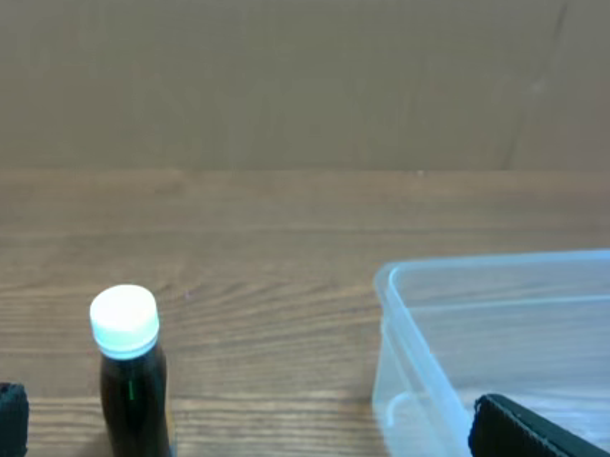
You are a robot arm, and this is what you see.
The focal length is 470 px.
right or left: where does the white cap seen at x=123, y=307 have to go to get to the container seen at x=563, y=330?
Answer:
right
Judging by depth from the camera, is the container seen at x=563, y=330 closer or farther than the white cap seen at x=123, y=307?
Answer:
farther
